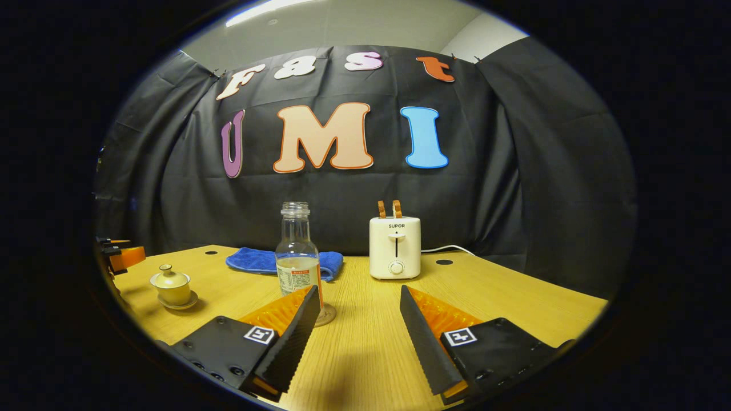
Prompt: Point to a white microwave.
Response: no white microwave in view

